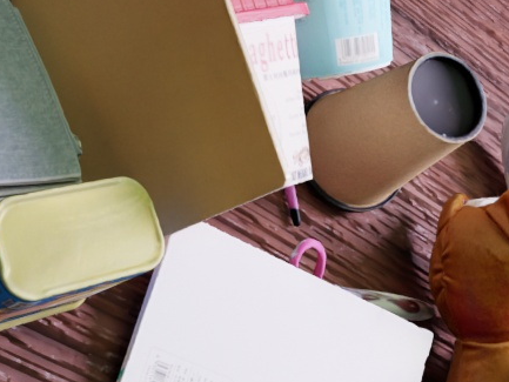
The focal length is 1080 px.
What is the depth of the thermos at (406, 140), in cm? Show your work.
Edge pixels: (312, 163), (486, 97)
Actual size across the view ≈ 12.7 cm
Apparent size = sqrt((486 - 312)^2 + (163 - 97)^2) = 186 px
Distance = focal length * actual size / apparent size = 1080 * 12.7 / 186 = 73.7 cm
